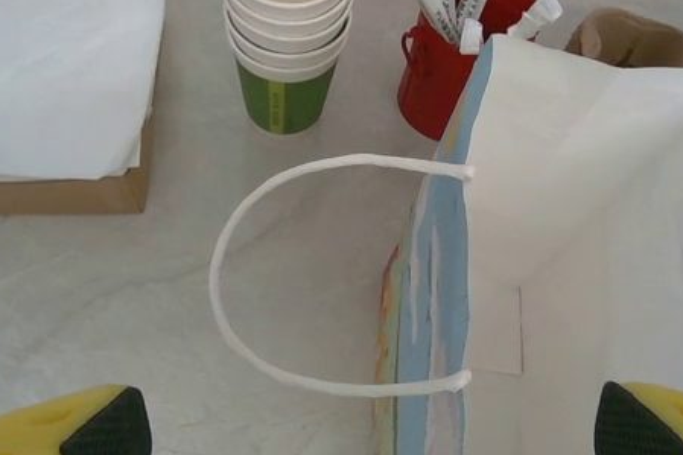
Question: Which way, right or left, is the wrong direction to pan the camera to centre the bag at pixel (600, 235)? Format: JSON
Answer: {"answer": "left"}

Question: To line up the gripper with the red cup, which way, right or left, should the gripper be moved in the camera's view? Format: JSON
Answer: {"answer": "right"}

